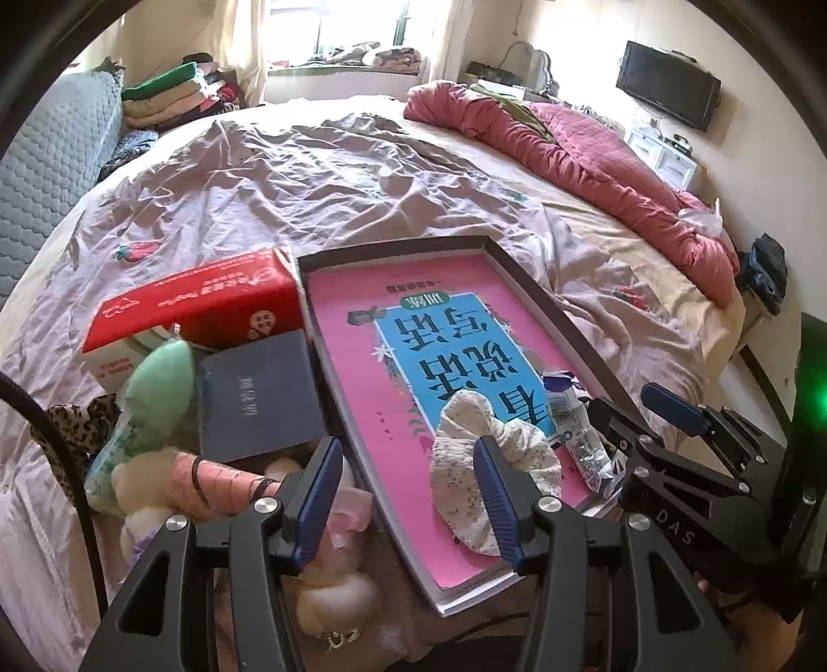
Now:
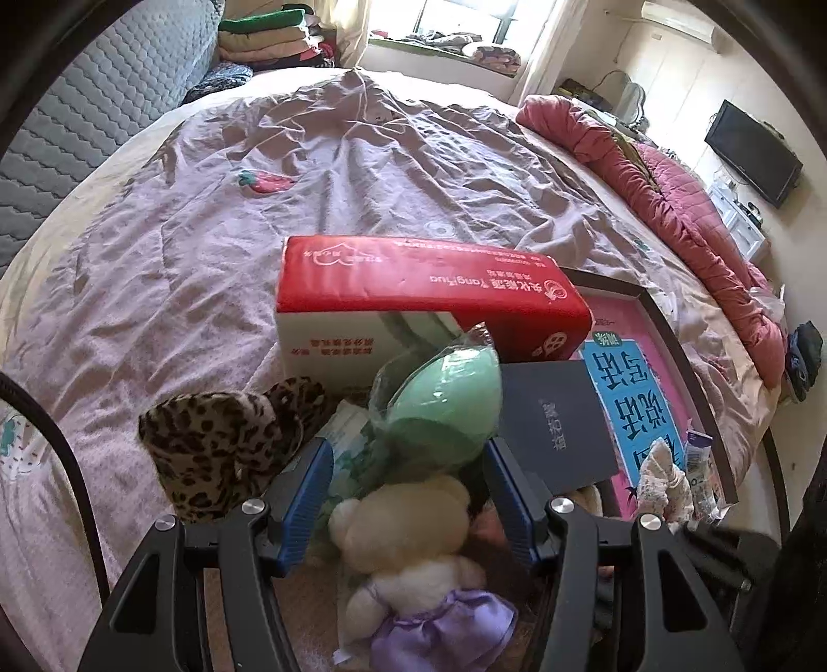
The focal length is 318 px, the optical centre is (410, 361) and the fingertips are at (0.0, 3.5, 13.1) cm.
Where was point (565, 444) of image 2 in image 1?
[256, 411]
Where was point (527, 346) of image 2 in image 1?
[238, 331]
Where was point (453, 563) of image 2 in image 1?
[159, 509]
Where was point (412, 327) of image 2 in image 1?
[142, 342]
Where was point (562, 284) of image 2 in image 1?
[277, 267]
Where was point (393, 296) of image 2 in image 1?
[131, 325]
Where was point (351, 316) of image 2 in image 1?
[110, 346]
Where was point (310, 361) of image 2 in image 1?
[110, 380]
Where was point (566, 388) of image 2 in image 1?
[270, 360]
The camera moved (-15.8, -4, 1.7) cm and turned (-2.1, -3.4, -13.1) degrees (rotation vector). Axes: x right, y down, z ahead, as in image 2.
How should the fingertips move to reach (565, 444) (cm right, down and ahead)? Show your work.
In image 1: (256, 411)
Lens distortion: too large to triangulate
Depth by eye ≈ 14.7 cm
Right of the camera ≈ 8.0 cm
Down from the camera ≈ 4.3 cm
Offset = (right, down, depth) - fingertips = (8.0, 4.3, 14.7) - (0.0, 3.5, 13.1) = (8.0, 0.8, 1.6) cm
Between the fingers? no
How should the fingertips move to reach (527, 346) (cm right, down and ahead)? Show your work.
In image 1: (238, 331)
Lens distortion: too large to triangulate
Depth by eye ≈ 17.0 cm
Right of the camera ≈ 6.6 cm
Down from the camera ≈ -0.8 cm
Offset = (right, down, depth) - fingertips = (6.6, -0.8, 17.0) - (0.0, 3.5, 13.1) = (6.6, -4.3, 3.9) cm
Between the fingers? no
